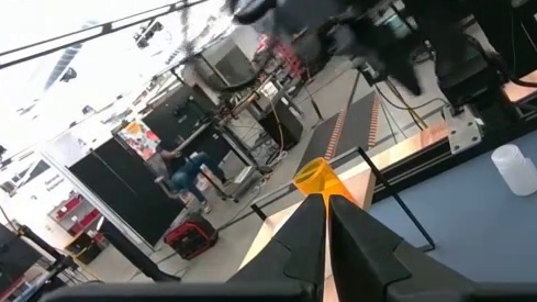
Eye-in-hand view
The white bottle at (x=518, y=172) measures 3.7 centimeters across.
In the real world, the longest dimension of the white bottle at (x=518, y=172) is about 6.9 centimeters.
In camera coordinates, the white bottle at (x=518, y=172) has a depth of 42.5 centimeters.
